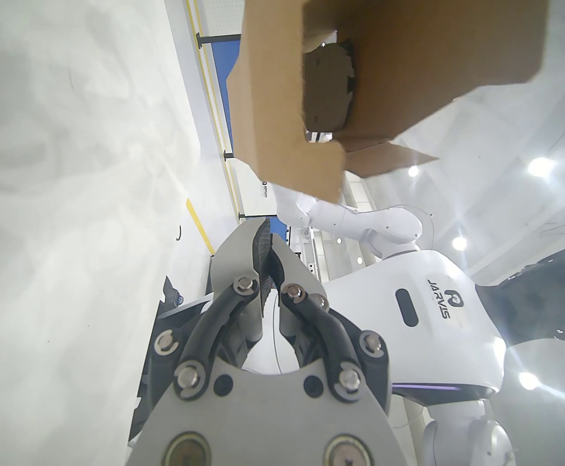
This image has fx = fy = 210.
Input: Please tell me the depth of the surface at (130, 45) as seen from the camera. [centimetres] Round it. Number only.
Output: 28
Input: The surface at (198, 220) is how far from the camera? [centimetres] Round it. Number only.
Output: 220
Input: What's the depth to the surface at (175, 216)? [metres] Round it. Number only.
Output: 0.44
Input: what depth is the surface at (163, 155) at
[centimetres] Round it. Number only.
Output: 39
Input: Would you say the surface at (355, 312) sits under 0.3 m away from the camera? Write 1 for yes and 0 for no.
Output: 0
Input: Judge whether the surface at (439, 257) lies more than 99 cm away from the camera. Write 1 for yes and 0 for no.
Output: 0
